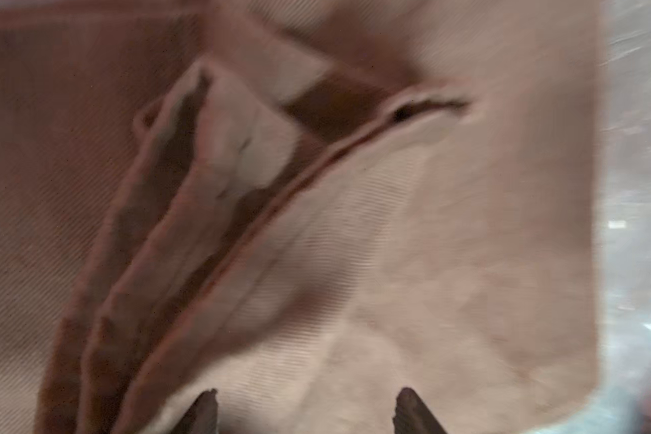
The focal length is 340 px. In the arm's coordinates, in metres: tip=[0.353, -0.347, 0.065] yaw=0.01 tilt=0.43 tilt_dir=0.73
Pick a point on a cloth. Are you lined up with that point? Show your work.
Cloth: at (432, 246)
Spot straight below the gripper: (279, 357)
Offset right in the image: about 0.062 m
Offset up in the image: about 0.031 m
Image right, in the arm's axes = (cos(yaw), sin(yaw)) = (cos(0.01), sin(0.01)) = (1.000, 0.010)
Image up, in the arm's axes = (-sin(yaw), cos(yaw)) = (-0.010, 1.000)
Move = offset right * image right + offset up * image up = 0.062 * (1.000, 0.010) + 0.031 * (-0.010, 1.000) = (0.062, 0.032) m
New position = tip + move = (0.353, -0.347) + (0.062, 0.032) = (0.415, -0.315) m
Distance to move = sqrt(0.062^2 + 0.032^2) = 0.070 m
Lined up (within 0.02 m)? 0.070 >= 0.02, so no
